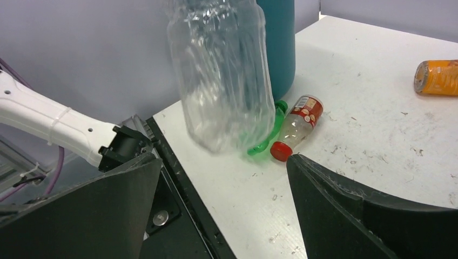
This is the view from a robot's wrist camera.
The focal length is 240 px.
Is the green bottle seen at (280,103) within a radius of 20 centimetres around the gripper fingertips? No.
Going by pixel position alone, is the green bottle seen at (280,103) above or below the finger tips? Above.
